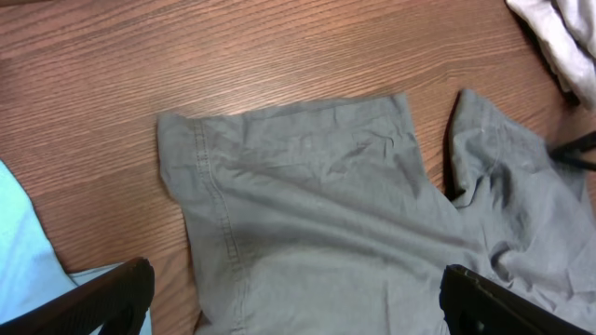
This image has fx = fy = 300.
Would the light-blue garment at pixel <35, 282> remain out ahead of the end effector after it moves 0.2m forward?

Nope.

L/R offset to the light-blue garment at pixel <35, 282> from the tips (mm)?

Left 217mm.

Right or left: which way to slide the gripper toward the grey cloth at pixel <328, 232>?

Right.

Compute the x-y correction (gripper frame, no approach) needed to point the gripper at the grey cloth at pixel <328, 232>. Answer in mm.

Right 32mm; down 136mm.

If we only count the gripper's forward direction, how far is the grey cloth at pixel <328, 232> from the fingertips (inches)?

About 7.7in.

